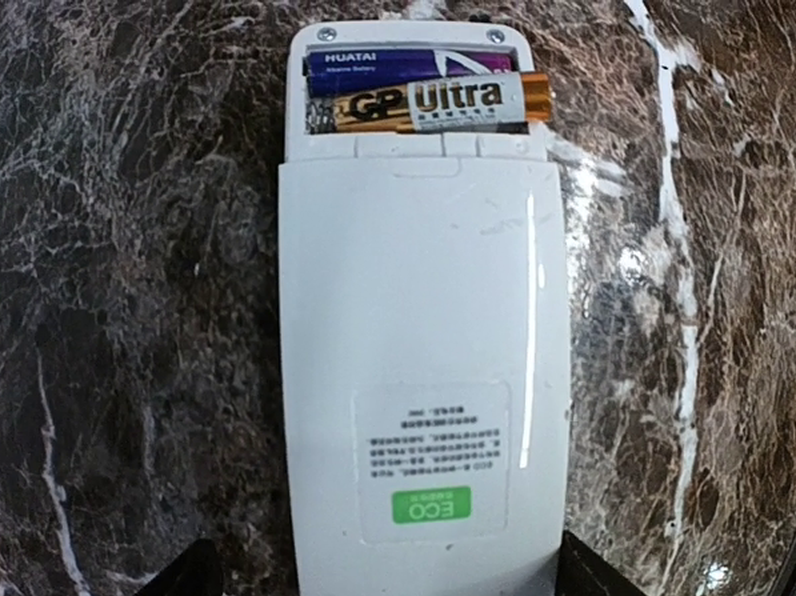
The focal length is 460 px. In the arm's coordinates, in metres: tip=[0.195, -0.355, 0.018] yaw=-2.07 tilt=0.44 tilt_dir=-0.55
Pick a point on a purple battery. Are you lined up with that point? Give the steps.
Purple battery: pixel (351, 70)
Going straight down, the gripper lands at: (385, 564)
Gap right in the image ≈ -0.006 m
Gap up in the image ≈ 0.105 m
Image right, in the arm's axes = (cos(yaw), sin(yaw)) = (cos(-2.07), sin(-2.07)) = (-0.479, -0.878)
Image up, in the arm's axes = (-sin(yaw), cos(yaw)) = (0.878, -0.479)
Move = gap right × image right + gap up × image up = -0.006 × (-0.479, -0.878) + 0.105 × (0.878, -0.479) = (0.095, -0.045) m
Target = tip + move = (0.195, -0.355) + (0.095, -0.045) = (0.290, -0.400) m
Length of the move = √(0.095² + (-0.045)²) = 0.105 m
Lined up (within 0.02 m)? 0.105 ≥ 0.02, so no
